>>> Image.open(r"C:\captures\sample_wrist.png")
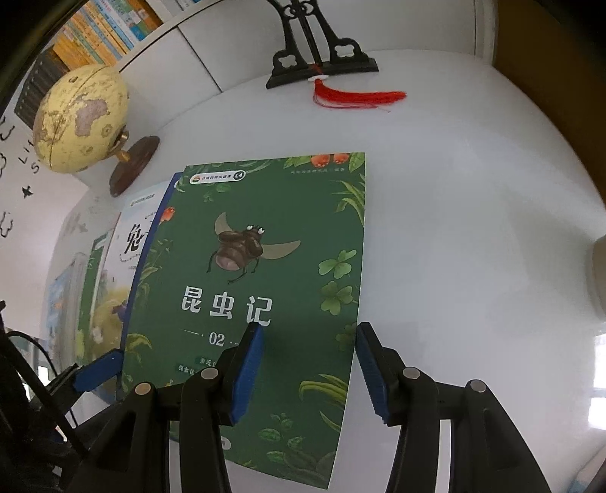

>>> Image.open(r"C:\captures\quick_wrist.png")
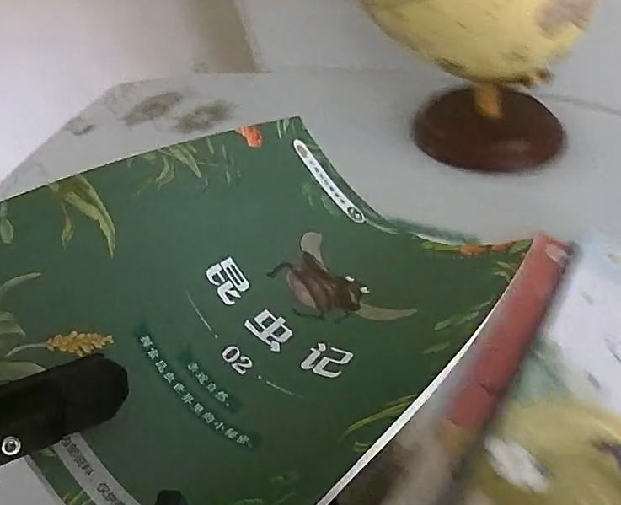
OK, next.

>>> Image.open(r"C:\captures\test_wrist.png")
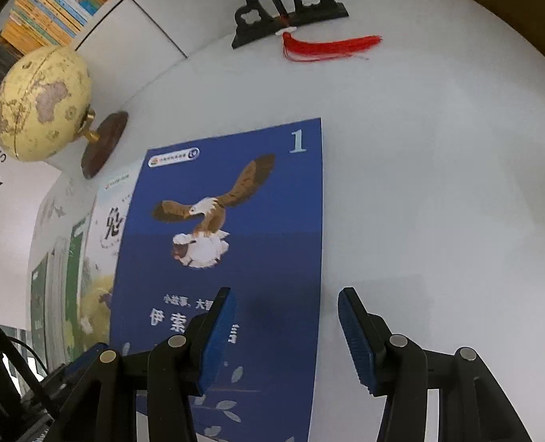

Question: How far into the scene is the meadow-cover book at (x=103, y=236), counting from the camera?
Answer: 20.8 centimeters.

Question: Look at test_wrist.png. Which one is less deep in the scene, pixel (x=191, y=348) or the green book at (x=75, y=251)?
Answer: Pixel (x=191, y=348).

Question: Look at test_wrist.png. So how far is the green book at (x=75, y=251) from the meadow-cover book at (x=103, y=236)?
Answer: 13.6 centimeters.

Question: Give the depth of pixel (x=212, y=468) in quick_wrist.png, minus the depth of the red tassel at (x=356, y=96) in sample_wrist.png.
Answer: -6.3 centimeters.

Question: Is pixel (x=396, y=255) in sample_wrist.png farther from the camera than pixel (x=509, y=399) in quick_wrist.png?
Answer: No.

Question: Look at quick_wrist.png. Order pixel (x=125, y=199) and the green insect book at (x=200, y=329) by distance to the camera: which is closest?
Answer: The green insect book at (x=200, y=329).

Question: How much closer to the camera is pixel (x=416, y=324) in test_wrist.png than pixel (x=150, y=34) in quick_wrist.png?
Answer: 169.1 centimeters.

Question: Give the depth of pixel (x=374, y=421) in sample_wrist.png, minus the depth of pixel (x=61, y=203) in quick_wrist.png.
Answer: -7.3 centimeters.

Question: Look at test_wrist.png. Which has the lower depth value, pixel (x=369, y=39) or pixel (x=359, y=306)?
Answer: Pixel (x=359, y=306).

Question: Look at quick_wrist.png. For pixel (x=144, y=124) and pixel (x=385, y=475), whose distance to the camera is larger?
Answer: Pixel (x=144, y=124).

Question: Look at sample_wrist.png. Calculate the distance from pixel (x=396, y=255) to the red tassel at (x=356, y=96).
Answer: 18.0 centimeters.

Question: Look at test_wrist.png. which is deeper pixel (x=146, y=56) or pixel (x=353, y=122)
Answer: Pixel (x=146, y=56).

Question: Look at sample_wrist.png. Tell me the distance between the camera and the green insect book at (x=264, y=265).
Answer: 14.0 centimeters.

